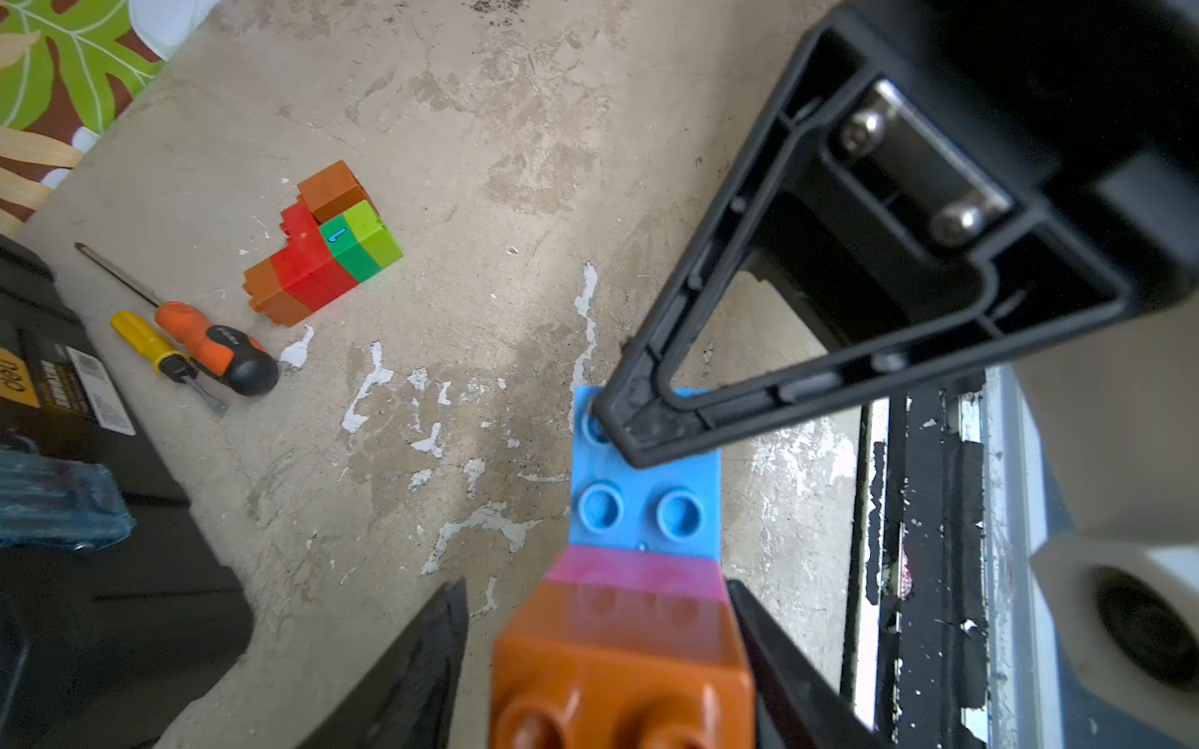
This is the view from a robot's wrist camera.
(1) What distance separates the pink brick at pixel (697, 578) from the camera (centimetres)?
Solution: about 7.8 cm
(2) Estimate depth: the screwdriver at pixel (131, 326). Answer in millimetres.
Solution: about 304 mm
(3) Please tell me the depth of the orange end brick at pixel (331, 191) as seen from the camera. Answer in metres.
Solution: about 0.313 m
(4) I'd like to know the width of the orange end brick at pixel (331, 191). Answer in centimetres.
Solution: about 4.0 cm
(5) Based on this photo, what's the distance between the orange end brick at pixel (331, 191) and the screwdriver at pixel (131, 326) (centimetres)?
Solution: about 16.9 cm
